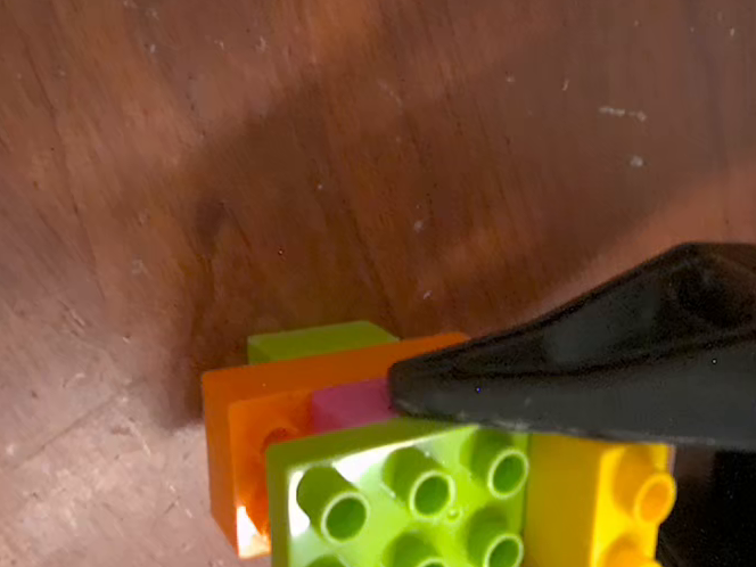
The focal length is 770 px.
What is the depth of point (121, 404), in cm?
17.4
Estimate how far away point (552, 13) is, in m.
0.192
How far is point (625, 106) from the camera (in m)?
0.214
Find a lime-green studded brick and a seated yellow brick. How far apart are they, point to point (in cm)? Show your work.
Lime-green studded brick: pixel (399, 499), depth ≈ 13.6 cm
Seated yellow brick: pixel (604, 490), depth ≈ 13.8 cm
Difference in the image plane ≈ 3.7 cm
Depth difference = 13.8 − 13.6 = 0.2 cm
Distance = √(difference in the image plane² + depth difference²) = √(3.7² + 0.2²) = 3.7 cm
